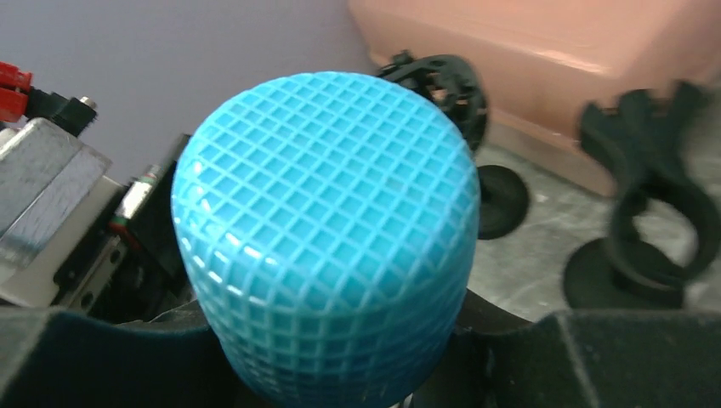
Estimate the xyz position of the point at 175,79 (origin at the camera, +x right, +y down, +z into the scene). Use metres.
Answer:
(-0.254, -0.163, 0.485)

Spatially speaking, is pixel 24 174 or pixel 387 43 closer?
pixel 24 174

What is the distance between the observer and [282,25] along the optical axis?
1.744 feet

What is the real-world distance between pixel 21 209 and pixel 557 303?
0.456m

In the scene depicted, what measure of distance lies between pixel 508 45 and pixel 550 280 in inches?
10.47

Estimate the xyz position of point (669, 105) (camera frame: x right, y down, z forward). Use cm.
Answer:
(14.5, -4.6, 17.5)

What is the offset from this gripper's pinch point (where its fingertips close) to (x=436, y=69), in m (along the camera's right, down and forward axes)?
(0.056, -0.114, 0.116)

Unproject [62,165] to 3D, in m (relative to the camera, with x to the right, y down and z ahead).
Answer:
(-0.095, -0.012, 0.114)

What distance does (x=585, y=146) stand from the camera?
0.660 feet

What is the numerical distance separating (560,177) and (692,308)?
7.68 inches

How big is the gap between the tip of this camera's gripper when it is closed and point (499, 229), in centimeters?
37.2

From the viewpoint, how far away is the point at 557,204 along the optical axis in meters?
0.466

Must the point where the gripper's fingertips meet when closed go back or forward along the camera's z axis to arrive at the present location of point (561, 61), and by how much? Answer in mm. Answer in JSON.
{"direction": "forward", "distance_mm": 164}

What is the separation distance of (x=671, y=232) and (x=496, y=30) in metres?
0.286

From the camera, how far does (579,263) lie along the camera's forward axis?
41.0 centimetres

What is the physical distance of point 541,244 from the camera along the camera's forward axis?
0.454 m

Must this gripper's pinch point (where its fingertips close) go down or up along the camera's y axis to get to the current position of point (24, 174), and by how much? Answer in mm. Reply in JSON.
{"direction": "up", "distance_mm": 27}

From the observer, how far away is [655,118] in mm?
178

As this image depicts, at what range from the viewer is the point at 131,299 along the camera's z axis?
0.177 m

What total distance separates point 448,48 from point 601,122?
0.281m

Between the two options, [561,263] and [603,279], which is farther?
[561,263]

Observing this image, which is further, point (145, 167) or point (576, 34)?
point (145, 167)

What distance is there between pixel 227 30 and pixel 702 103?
0.507 metres

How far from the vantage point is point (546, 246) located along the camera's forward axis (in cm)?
45.0

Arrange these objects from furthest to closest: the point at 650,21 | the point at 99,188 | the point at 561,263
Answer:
the point at 561,263, the point at 650,21, the point at 99,188

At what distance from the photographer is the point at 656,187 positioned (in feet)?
0.580

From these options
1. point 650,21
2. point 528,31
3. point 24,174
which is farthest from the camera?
point 528,31
